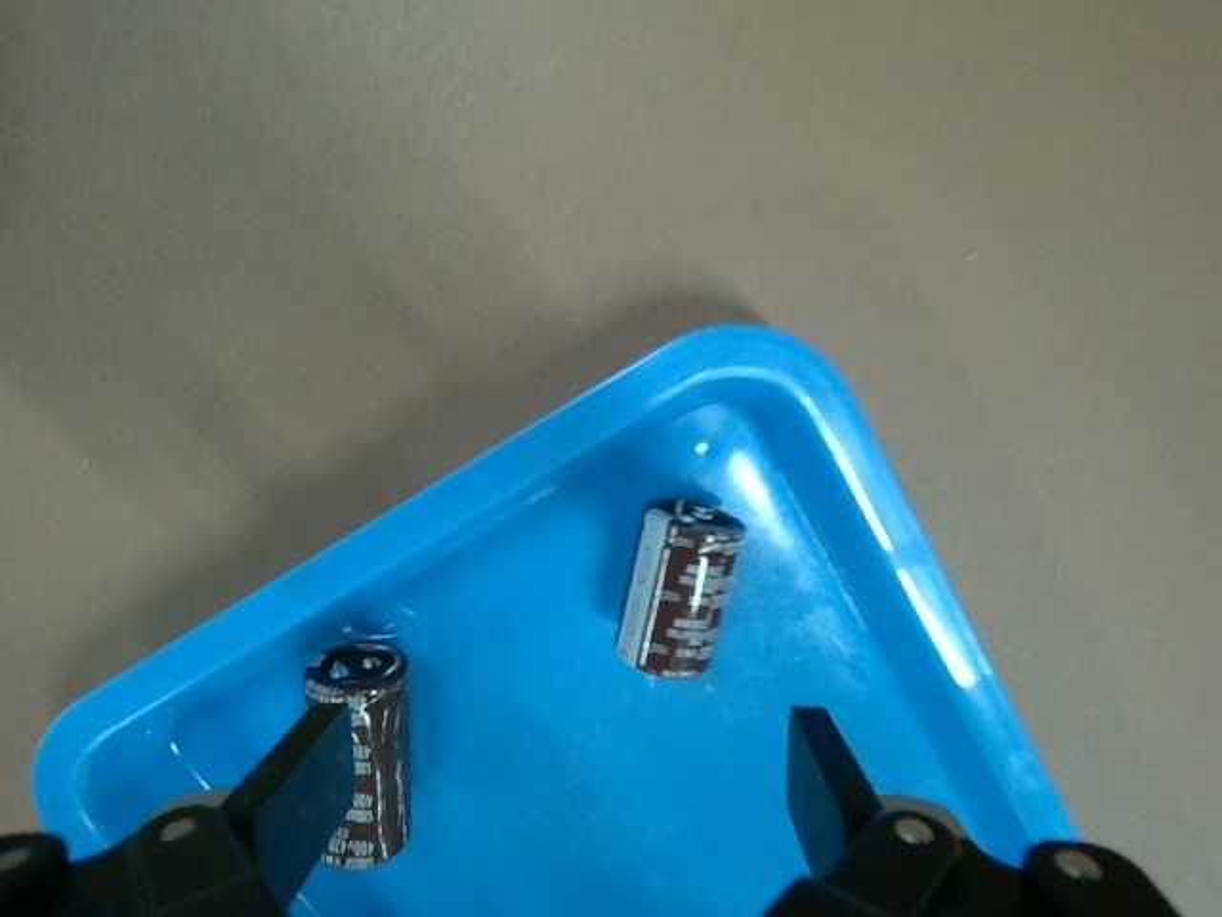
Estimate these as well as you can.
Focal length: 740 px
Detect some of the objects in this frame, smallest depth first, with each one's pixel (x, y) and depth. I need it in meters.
brown cylindrical capacitor: [688, 551]; 0.201 m
brown cylindrical capacitor: [371, 679]; 0.213 m
blue plastic tray: [554, 776]; 0.248 m

